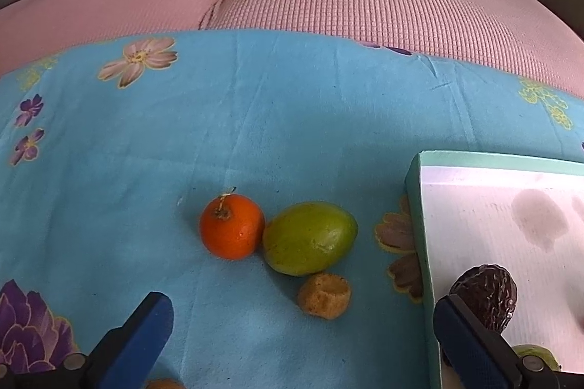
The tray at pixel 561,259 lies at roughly 0.169m from the camera.
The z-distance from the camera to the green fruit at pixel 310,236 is 0.151m.
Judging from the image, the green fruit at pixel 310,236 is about 0.050m long.
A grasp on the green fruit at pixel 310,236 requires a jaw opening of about 0.035m.
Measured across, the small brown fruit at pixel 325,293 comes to 0.025m.
